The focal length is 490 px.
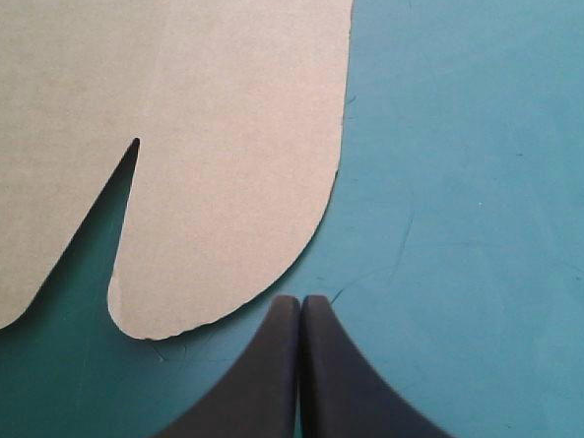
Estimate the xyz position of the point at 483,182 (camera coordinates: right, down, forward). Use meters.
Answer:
(0.092, -0.018, 0.235)

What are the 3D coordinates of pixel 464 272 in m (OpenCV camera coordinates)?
(0.078, 0.024, 0.222)

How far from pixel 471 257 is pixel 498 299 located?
2.1 centimetres

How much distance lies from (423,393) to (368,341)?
30mm

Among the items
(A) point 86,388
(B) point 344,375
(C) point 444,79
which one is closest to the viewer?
(B) point 344,375

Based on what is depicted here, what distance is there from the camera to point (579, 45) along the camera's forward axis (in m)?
0.259

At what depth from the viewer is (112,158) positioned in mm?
241

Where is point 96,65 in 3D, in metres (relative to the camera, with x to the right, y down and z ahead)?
(-0.104, -0.082, 0.259)

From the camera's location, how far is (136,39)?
10.40 inches

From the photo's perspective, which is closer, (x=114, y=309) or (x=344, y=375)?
(x=344, y=375)

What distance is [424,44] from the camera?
0.261m

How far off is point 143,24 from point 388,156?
0.153m

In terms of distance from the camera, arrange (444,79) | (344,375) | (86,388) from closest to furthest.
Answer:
(344,375), (86,388), (444,79)

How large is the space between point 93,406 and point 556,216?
222mm

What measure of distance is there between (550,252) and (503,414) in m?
0.075

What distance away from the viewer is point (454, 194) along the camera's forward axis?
0.234 metres

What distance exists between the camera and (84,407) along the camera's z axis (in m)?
0.207

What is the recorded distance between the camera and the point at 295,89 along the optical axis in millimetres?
253

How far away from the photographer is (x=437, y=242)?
0.226m

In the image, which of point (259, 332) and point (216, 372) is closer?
point (259, 332)

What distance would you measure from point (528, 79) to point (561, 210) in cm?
7.3

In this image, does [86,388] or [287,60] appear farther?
[287,60]

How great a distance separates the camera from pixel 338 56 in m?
0.260
